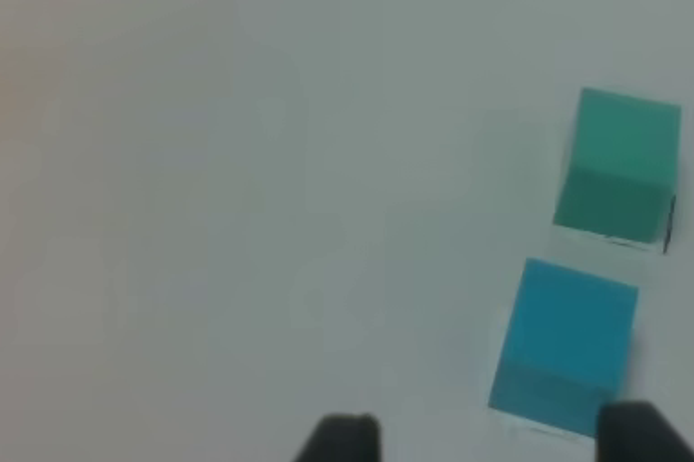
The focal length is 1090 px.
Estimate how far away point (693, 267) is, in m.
0.420
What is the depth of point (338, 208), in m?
0.425
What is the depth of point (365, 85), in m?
0.467
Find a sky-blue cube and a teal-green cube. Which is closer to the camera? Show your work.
Sky-blue cube: pixel (566, 343), depth: about 35.5 cm
Teal-green cube: pixel (620, 165), depth: about 40.5 cm
Compare the depths: 35.5 < 40.5
Closer: sky-blue cube
